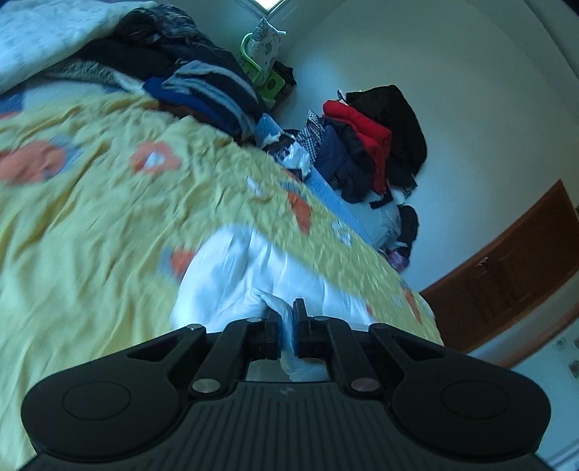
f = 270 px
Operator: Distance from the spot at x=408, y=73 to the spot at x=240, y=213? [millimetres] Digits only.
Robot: 2267
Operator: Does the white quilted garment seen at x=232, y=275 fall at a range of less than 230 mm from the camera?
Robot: No.
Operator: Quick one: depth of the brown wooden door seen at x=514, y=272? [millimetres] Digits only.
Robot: 1791
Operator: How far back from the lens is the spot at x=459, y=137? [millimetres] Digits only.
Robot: 1809
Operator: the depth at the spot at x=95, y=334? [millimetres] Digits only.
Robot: 200
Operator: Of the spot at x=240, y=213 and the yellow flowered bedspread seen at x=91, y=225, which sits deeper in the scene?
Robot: spot at x=240, y=213
